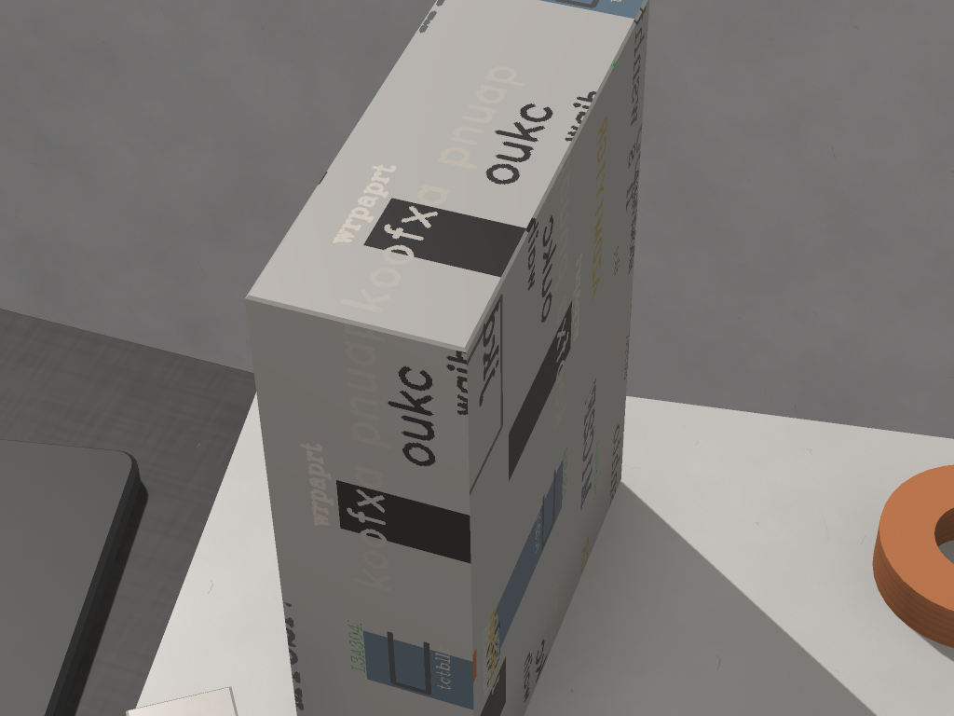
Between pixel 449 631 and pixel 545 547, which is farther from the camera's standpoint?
pixel 545 547

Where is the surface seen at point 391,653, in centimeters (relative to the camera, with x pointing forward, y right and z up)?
(58.7, -2.5, -8.6)

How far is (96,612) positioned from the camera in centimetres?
70.3

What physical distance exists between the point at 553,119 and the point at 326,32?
0.60 meters

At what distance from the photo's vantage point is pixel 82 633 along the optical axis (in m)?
0.69

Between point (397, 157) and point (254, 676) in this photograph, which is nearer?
point (397, 157)

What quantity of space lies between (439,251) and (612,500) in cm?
24.4

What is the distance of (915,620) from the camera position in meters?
0.69

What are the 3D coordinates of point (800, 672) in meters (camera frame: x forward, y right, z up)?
(0.682, 0.110, -0.107)

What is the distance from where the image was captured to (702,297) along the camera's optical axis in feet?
3.84

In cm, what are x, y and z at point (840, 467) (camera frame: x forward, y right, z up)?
(74.9, 13.5, -4.1)

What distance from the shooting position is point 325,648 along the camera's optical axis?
23.52 inches

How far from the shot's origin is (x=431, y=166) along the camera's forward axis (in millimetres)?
539

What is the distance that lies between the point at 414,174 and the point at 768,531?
252 millimetres

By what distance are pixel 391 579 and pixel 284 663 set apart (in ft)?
0.45

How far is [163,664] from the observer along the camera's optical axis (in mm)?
688

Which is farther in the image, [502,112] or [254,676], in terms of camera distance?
[254,676]

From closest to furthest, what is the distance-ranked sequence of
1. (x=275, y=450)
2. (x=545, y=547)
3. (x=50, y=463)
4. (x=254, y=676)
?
1. (x=275, y=450)
2. (x=545, y=547)
3. (x=254, y=676)
4. (x=50, y=463)

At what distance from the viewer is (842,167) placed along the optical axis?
1072 mm

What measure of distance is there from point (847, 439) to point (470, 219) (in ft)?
0.93

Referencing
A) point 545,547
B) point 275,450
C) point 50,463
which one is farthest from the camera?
point 50,463

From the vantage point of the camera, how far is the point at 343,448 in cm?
53.1

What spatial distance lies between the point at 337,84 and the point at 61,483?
474 millimetres
